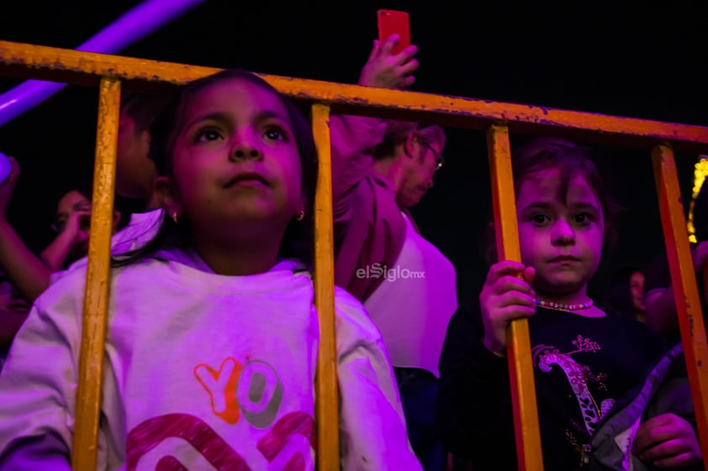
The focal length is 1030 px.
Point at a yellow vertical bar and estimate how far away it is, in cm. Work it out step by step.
Pixel: (324, 300)
Endpoints: (319, 103), (327, 468)
Size in the image = √((327 − 319)² + (468 − 103)²) = 365 px
Actual size ≈ 50.0 cm
Depth = focal length × actual size / size in the image = 1030 × 50.0 / 365 = 141.1 cm
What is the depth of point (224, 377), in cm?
143.8
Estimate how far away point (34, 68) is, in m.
1.399
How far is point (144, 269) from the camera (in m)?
1.529
